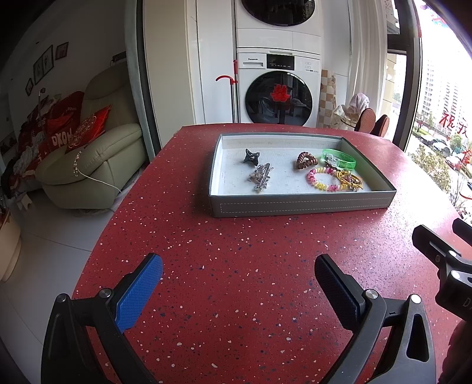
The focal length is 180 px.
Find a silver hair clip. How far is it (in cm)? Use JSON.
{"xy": [259, 176], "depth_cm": 27.9}
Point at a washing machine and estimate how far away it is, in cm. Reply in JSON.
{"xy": [279, 86], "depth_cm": 106.0}
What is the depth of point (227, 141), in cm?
37.9
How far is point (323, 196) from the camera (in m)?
0.212
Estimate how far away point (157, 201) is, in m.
0.271
